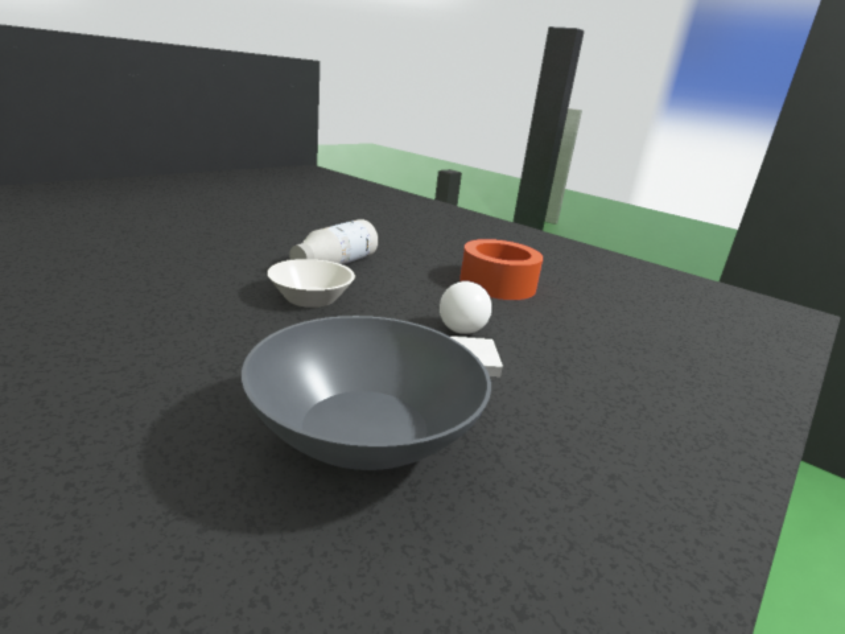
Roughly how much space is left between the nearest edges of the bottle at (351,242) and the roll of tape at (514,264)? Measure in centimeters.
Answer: 13
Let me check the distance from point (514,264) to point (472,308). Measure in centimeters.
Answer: 15
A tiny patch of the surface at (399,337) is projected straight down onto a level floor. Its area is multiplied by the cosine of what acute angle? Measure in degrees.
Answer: 62
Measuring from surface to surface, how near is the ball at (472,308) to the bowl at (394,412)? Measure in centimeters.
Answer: 11
